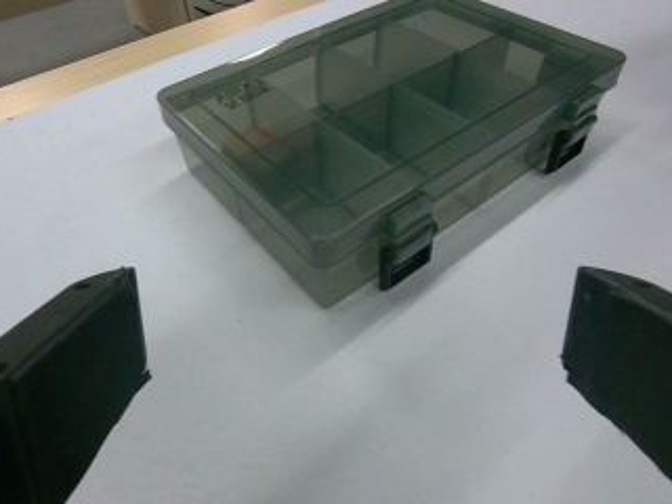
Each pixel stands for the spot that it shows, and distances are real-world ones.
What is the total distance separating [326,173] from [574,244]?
122mm

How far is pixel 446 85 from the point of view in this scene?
10.00 inches

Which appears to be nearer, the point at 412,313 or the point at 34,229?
the point at 412,313

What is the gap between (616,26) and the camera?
369mm

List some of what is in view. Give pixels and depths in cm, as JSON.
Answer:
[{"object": "box", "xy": [387, 116], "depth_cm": 23.8}]

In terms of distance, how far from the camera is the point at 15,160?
0.860ft

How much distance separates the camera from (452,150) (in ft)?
0.624

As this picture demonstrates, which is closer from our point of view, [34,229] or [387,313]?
[387,313]

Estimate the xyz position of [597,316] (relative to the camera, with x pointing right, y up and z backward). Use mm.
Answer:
(49, -12, -87)

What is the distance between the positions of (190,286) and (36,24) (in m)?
2.468

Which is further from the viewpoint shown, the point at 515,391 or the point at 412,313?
the point at 412,313

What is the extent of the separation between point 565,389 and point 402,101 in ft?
0.483

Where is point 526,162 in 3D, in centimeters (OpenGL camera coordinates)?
(9.4, 4.4, -23.1)

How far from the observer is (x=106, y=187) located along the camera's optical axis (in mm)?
245

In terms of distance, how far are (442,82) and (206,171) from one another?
13.5cm

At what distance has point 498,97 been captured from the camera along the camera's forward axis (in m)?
0.239

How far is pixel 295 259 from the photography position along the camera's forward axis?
7.28 inches

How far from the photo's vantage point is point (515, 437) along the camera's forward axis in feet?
0.516
